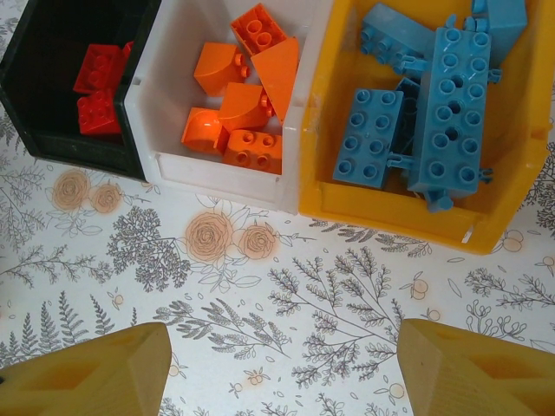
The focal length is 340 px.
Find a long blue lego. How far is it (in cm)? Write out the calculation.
Pixel: (375, 117)
Edges: (358, 184), (381, 90)
Size in the image = √((381 - 358)² + (184 - 90)²) = 97 px
Real size ≈ 6.3 cm
Depth = focal length × real size / size in the image = 340 × 6.3 / 97 = 22.1 cm
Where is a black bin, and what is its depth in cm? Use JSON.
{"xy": [55, 34], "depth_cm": 27.9}
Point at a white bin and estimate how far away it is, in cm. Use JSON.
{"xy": [162, 94], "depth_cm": 24.1}
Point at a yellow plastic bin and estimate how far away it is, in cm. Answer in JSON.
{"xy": [519, 101], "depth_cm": 18.0}
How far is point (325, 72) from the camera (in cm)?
19.4
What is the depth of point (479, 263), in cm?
22.5
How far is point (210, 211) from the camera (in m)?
0.28
